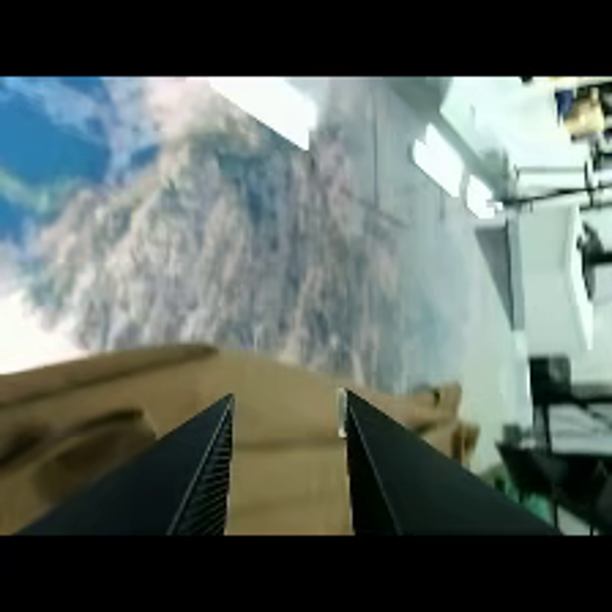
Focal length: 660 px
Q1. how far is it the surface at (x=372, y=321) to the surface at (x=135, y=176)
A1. 368 millimeters.

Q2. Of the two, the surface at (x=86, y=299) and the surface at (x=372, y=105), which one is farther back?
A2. The surface at (x=372, y=105).

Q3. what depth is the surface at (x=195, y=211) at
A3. 496 millimeters.

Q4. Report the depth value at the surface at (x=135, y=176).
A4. 447 millimeters.

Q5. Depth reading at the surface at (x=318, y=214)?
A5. 655 millimeters.

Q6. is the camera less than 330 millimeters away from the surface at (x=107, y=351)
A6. No.

